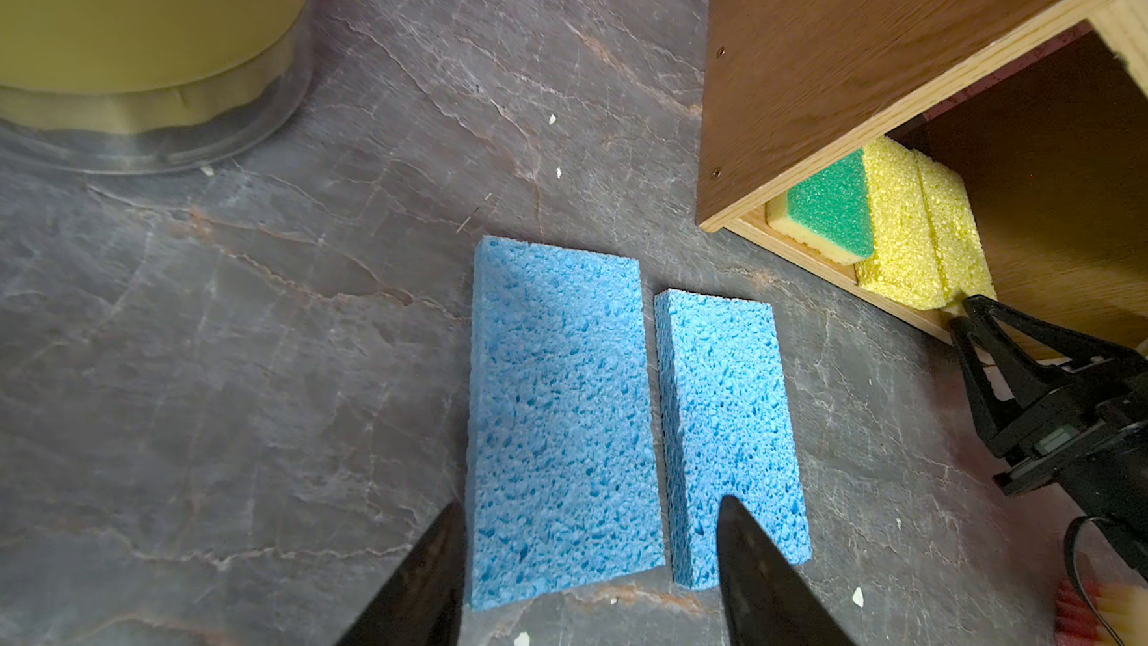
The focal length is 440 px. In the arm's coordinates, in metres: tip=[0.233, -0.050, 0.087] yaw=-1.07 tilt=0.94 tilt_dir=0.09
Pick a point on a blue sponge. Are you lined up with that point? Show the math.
Blue sponge: at (564, 511)
Spot straight below the gripper: (492, 500)
Error right in the image ≈ 0.027 m
Error up in the image ≈ -0.005 m
Image right, in the arm's axes = (cos(yaw), sin(yaw)) = (cos(-1.07), sin(-1.07)) = (0.480, -0.877)
Image up, in the arm's axes = (-sin(yaw), cos(yaw)) = (0.877, 0.480)
Move = error right * image right + error up * image up = 0.027 * (0.480, -0.877) + (-0.005) * (0.877, 0.480) = (0.009, -0.026) m
Goal = tip + move = (0.233, -0.050) + (0.009, -0.026) = (0.242, -0.076) m
Length of the move = sqrt(0.009^2 + (-0.026)^2) = 0.028 m
Lined up (within 0.02 m)? 0.028 >= 0.02, so no
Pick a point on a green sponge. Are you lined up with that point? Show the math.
Green sponge: at (820, 213)
Spot straight below the gripper: (492, 500)
Error right in the image ≈ 0.176 m
Error up in the image ≈ 0.135 m
Image right, in the arm's axes = (cos(yaw), sin(yaw)) = (cos(-1.07), sin(-1.07)) = (0.480, -0.877)
Image up, in the arm's axes = (-sin(yaw), cos(yaw)) = (0.877, 0.480)
Move = error right * image right + error up * image up = 0.176 * (0.480, -0.877) + 0.135 * (0.877, 0.480) = (0.203, -0.090) m
Goal = tip + move = (0.233, -0.050) + (0.203, -0.090) = (0.436, -0.140) m
Length of the move = sqrt(0.203^2 + (-0.090)^2) = 0.222 m
Lined up (within 0.02 m)? 0.222 >= 0.02, so no
